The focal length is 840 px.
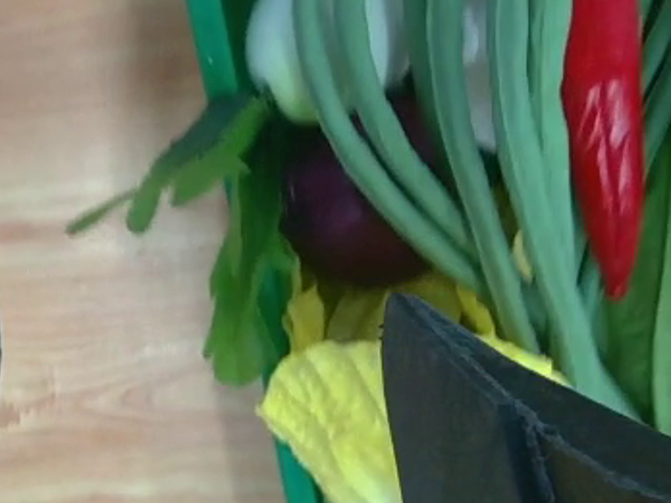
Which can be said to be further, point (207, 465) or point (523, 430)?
point (207, 465)

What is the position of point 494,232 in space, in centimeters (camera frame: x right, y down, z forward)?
(5.0, -0.7, 28.2)

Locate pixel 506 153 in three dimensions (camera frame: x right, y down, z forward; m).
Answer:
(0.050, -0.030, 0.264)

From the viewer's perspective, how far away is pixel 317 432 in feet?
0.93

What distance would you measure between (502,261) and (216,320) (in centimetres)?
9.6

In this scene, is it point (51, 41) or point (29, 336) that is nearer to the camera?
point (51, 41)

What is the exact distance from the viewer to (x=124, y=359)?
14.61 inches

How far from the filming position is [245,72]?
28.9cm

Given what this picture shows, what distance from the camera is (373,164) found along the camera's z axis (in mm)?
279

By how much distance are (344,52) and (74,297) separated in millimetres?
172

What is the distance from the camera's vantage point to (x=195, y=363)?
37.6 centimetres

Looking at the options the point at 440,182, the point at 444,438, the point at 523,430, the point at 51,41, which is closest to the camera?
the point at 523,430

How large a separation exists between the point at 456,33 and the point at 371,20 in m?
0.03

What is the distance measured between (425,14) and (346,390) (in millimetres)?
120

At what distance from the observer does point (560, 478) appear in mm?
83

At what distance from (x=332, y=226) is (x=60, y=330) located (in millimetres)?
141

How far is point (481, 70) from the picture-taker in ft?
0.89

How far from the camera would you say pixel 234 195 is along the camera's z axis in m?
0.27

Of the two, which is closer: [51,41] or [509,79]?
[509,79]

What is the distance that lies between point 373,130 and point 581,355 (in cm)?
10.4

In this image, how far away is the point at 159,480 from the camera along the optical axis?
0.39 meters

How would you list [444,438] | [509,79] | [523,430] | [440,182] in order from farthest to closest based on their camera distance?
[440,182] > [509,79] > [444,438] > [523,430]

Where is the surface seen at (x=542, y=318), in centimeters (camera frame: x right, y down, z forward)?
(6.7, 2.2, 29.4)
